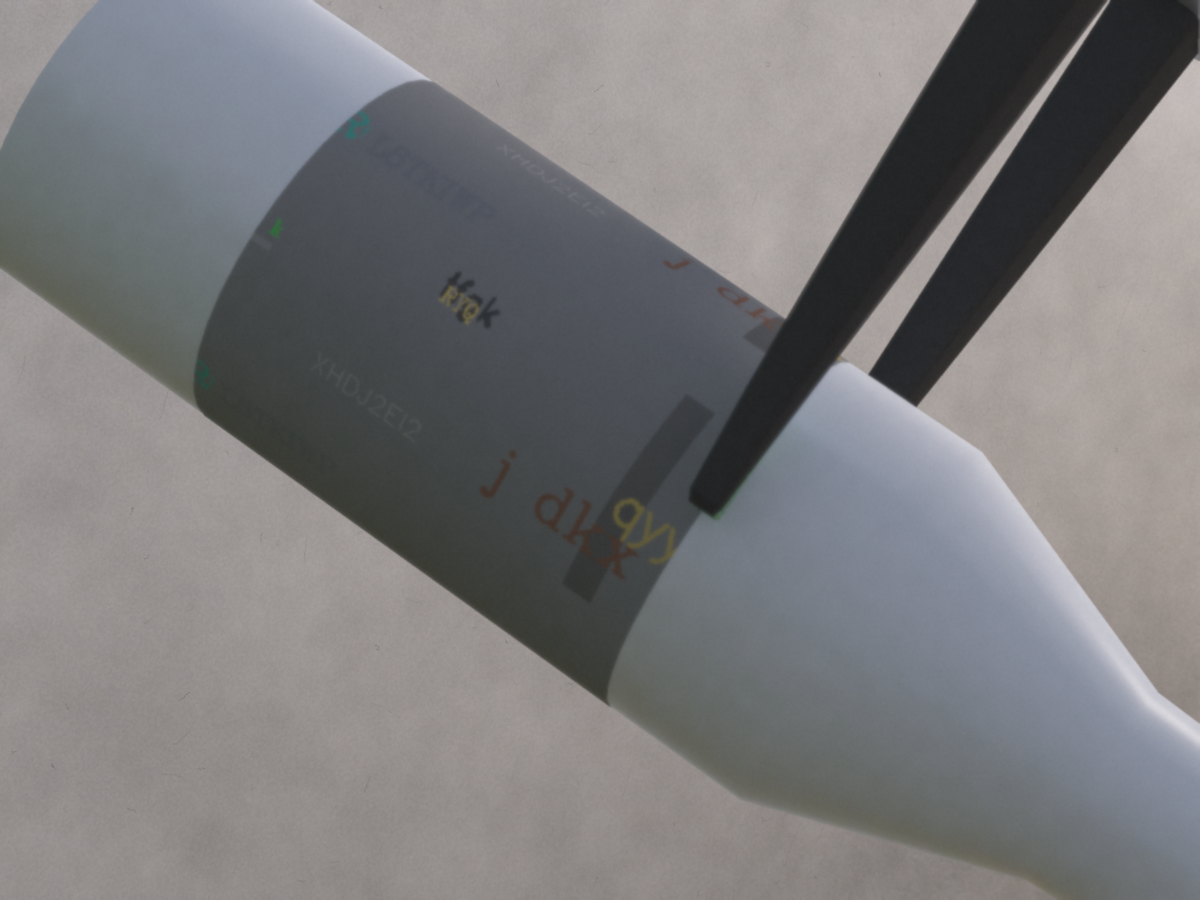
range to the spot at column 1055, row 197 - 50 cm
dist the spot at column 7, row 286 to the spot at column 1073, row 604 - 34 cm
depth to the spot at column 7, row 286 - 72 cm
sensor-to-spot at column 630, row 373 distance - 44 cm
